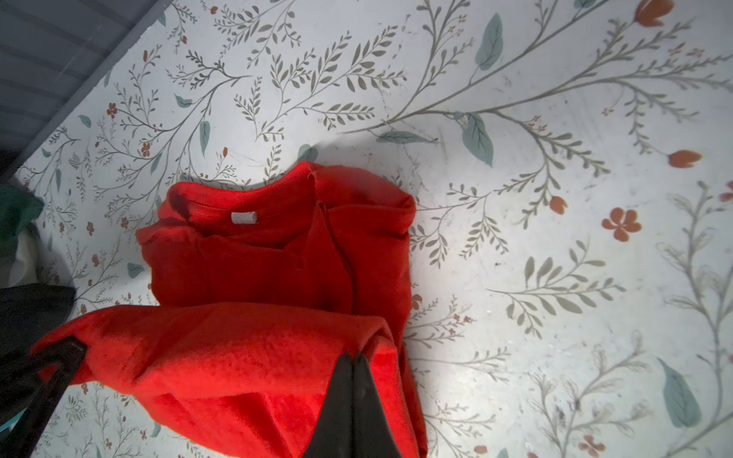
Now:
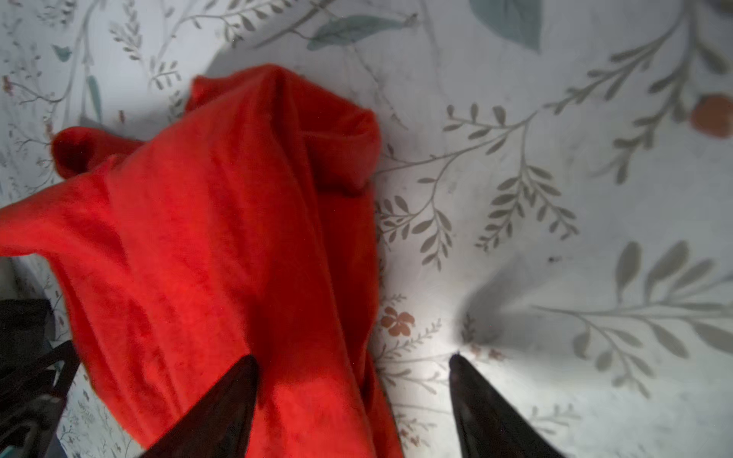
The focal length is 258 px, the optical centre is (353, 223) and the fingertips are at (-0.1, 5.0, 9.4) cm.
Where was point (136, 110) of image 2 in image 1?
[239, 149]
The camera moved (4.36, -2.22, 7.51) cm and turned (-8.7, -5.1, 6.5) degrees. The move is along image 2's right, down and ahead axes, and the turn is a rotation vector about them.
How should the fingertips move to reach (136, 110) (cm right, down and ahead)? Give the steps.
Same point in image 1: (239, 149)
Lens distortion: small
Without the rotation = (239, 149) rotated by (8.7, 5.1, -6.5) degrees = (250, 121)
Shift in x = 250 - 136 = 114 px
Pixels from centre = 250 - 353 = -103 px
Depth = (focal length * move right - pixels from centre * move ahead) / shift = (258 * 4.36 - (-103) * 7.51) / 114 = (1124.88 - (-773.53)) / 114 = 1898.41 / 114 = 16.7 cm
Right of the camera: about -14.1 cm
Down from the camera: about -6.9 cm
Offset = (right, down, depth) - fingertips = (-14.1, -6.9, 16.7) - (-0.1, 5.0, 9.4) = (-14.0, -11.9, 7.3) cm
Is that point where the fingertips would close? no
